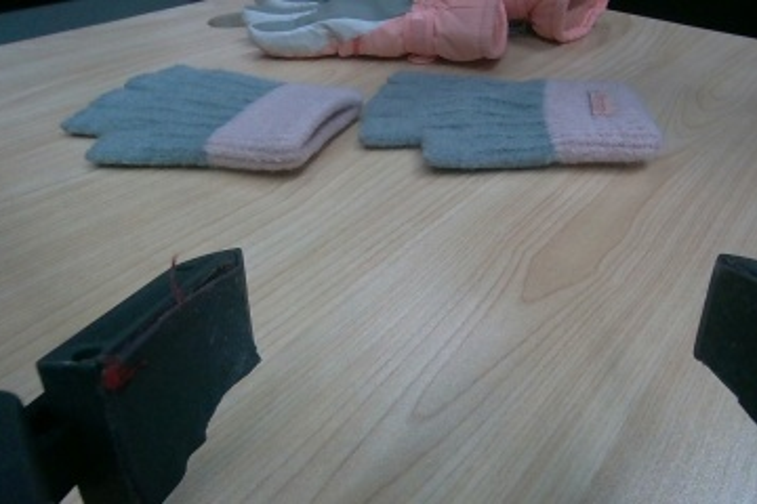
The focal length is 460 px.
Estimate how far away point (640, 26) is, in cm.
40.0
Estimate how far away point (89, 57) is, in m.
0.352
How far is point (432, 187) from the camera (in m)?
0.219
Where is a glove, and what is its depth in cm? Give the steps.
Position in the image: (188, 116)
Edge pixels: (77, 113), (352, 121)
Span in pixels = sqrt((352 - 77)^2 + (121 - 113)^2) = 275 px
Real span: about 16.0 cm
Depth = focal length * real span / span in pixels = 460 * 16.0 / 275 = 26.8 cm
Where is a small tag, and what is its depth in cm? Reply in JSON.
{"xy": [602, 108], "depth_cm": 24.7}
